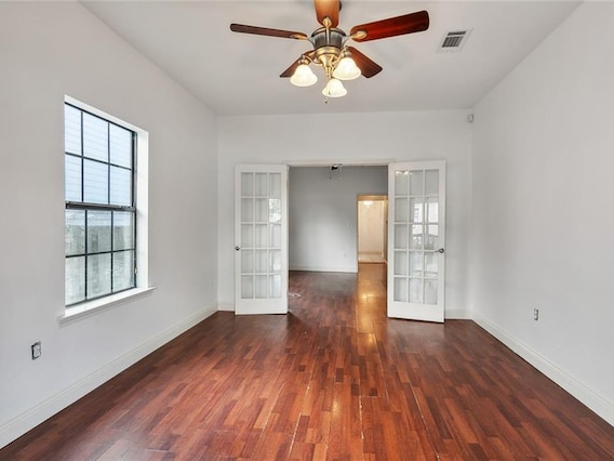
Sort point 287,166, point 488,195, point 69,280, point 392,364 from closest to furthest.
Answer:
point 69,280 < point 392,364 < point 488,195 < point 287,166

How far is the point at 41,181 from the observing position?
202cm

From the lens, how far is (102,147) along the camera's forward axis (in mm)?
2693

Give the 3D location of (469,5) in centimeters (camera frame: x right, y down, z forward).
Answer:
(116, -160, 226)

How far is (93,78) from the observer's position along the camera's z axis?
8.00 ft

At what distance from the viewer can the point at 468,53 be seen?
2.90 meters

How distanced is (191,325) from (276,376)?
5.69 feet

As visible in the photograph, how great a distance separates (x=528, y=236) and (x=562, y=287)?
0.62m

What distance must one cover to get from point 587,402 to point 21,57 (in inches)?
169

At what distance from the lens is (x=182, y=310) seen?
3.76m

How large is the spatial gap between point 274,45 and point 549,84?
7.80 feet

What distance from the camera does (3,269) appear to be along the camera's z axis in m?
1.82

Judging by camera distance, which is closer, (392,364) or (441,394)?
(441,394)

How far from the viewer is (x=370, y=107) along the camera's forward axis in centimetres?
430

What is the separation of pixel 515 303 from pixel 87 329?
12.7 ft

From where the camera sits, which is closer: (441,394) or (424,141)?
(441,394)

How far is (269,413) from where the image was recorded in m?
2.14

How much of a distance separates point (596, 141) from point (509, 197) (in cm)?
119

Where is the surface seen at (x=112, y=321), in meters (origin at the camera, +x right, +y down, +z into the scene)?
(-1.61, 0.76, 2.65)

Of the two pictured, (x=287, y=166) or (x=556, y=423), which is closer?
(x=556, y=423)

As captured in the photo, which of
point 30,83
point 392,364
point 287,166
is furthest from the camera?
point 287,166

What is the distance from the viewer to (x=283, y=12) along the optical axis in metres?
2.35

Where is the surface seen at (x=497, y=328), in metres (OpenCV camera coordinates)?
(2.16, 1.11, 3.57)
